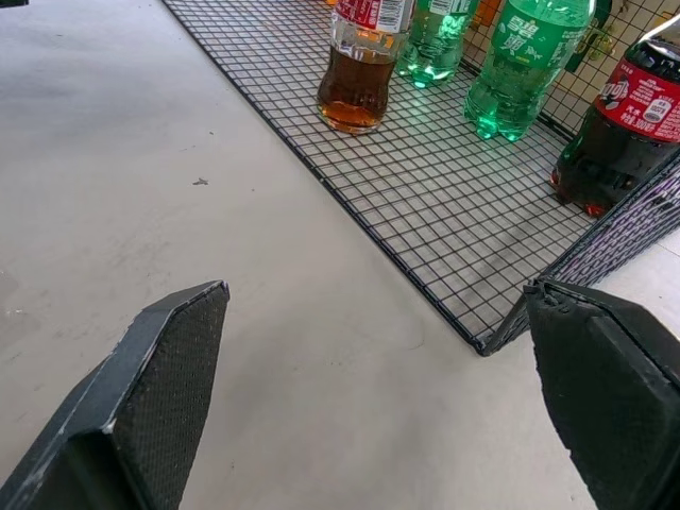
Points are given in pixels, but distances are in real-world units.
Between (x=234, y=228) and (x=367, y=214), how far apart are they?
8.2cm

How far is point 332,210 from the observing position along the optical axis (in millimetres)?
256

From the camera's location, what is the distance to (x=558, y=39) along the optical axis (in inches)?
11.71

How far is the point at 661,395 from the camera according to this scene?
6.0cm

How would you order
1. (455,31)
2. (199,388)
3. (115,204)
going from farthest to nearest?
(455,31) > (115,204) > (199,388)

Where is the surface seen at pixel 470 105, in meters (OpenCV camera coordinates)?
(0.116, -0.130, 0.363)

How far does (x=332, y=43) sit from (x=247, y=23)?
0.530 ft

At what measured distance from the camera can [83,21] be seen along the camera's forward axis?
361 mm

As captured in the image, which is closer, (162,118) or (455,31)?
(162,118)

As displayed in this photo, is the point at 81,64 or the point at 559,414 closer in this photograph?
the point at 559,414

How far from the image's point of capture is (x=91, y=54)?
1.074 ft

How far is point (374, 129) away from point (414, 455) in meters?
0.24

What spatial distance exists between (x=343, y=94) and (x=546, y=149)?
0.19 metres

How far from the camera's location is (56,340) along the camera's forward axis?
164 millimetres

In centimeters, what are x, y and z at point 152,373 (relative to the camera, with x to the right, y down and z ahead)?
(-2.9, 1.8, 6.5)

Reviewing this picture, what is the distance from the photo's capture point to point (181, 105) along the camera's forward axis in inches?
11.96

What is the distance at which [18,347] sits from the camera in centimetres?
15.9

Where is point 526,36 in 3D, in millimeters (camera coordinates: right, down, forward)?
(137, -158, 300)

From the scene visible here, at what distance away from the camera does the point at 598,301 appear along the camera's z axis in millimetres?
79

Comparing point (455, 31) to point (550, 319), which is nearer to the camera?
point (550, 319)

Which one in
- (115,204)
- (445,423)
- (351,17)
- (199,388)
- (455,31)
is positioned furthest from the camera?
(455,31)

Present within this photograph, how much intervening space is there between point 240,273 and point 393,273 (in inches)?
3.23

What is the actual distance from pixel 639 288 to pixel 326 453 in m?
0.23
